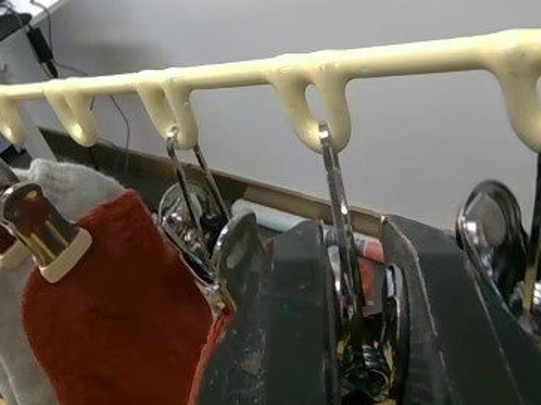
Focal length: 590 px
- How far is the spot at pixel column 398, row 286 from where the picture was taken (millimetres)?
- 82 mm.
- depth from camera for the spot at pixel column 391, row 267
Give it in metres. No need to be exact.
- 0.09 m.
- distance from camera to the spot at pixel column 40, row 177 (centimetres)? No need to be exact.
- 25 cm.
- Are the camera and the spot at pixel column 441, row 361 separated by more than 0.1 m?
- Nope.
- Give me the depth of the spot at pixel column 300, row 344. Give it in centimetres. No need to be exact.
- 7 cm.
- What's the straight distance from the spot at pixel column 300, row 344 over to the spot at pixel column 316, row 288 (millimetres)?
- 10 mm.
